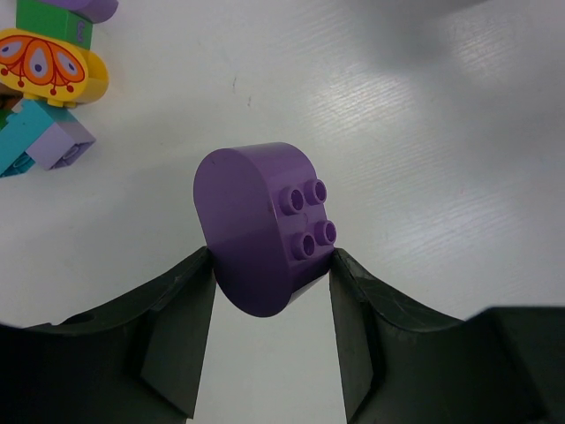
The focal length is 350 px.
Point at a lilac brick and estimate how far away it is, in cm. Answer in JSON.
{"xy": [65, 140], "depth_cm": 24.1}
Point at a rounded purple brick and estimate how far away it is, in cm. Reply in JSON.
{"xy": [259, 194], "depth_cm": 11.7}
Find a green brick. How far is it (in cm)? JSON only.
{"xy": [46, 19], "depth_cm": 22.0}
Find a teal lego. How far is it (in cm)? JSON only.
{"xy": [26, 125], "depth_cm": 23.7}
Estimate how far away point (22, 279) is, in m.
0.301
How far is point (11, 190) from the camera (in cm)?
28.0
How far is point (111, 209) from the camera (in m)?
0.287
